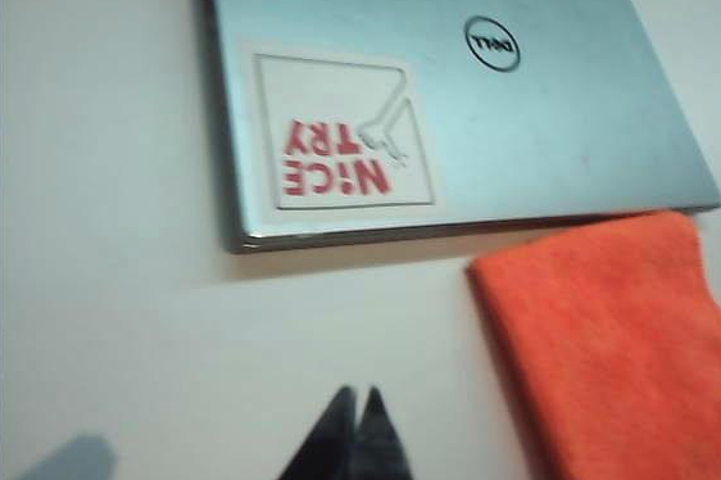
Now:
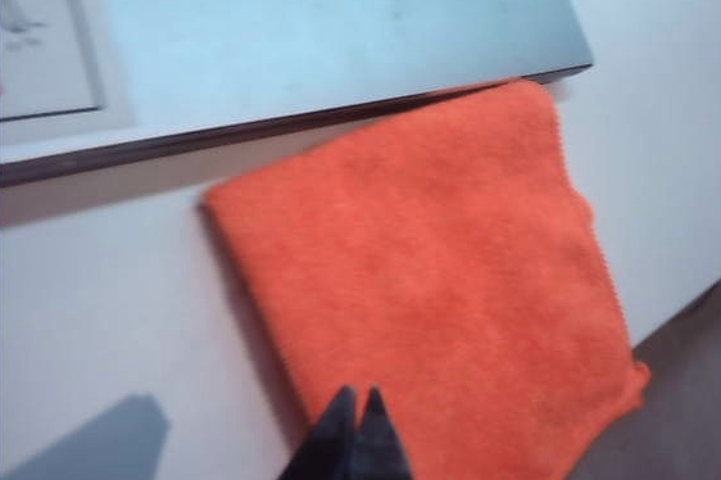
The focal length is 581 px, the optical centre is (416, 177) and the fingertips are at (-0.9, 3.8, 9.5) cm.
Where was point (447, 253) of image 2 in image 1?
[619, 326]
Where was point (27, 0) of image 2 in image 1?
[399, 142]
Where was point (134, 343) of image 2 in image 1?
[429, 356]
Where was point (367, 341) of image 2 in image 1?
[570, 374]
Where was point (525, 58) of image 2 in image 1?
[672, 195]
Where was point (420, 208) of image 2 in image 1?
[600, 291]
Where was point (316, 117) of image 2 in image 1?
[535, 221]
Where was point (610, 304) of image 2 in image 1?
out of view
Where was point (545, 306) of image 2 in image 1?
[692, 379]
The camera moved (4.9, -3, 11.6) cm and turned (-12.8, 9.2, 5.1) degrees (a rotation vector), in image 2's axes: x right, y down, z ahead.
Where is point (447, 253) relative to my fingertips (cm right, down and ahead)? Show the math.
Match in image 1: (619, 326)
Lens distortion: small
Without the rotation = (619, 326) rotated by (12.8, -9.2, -5.1) degrees = (521, 176)
Disparity in y = 176 − 253 = -77 px
Pixels from centre = 176 − 177 = -1 px
Depth = (focal length × move down − pixels from centre × move ahead) / disparity = (581 × (-3) − (-1) × 11.6) / (-77) = (-1743 − (-11.6)) / (-77) = -1731.4 / (-77) = 22.5 cm
Right of the camera = (x − centre x) × depth / focal length = (447 − 416) × 22.5 / 581 = 1.2 cm
Down from the camera = (y − centre y) × depth / focal length = (253 − 177) × 22.5 / 581 = 2.9 cm
Offset = (right, down, depth) − fingertips = (1.2, 2.9, 22.5) − (-0.9, 3.8, 9.5) = (2.1, -0.9, 13.0) cm
Is that point where the fingertips would close? no
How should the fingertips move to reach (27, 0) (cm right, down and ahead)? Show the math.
Match in image 1: (399, 142)
Lens distortion: small
Without the rotation = (399, 142) rotated by (12.8, -9.2, -5.1) degrees = (292, 12)
Disparity in x = 292 − 27 = 265 px
Pixels from centre = 292 − 416 = -124 px
Depth = (focal length × move right − pixels from centre × move ahead) / disparity = (581 × 4.9 − (-124) × 11.6) / 265 = (2846.9 − (-1438.4)) / 265 = 4285.3 / 265 = 16.2 cm
Right of the camera = (x − centre x) × depth / focal length = (27 − 416) × 16.2 / 581 = -10.8 cm
Down from the camera = (y − centre y) × depth / focal length = (0 − 177) × 16.2 / 581 = -4.9 cm
Offset = (right, down, depth) − fingertips = (-10.8, -4.9, 16.2) − (-0.9, 3.8, 9.5) = (-9.9, -8.7, 6.7) cm
Is that point where the fingertips would close? no
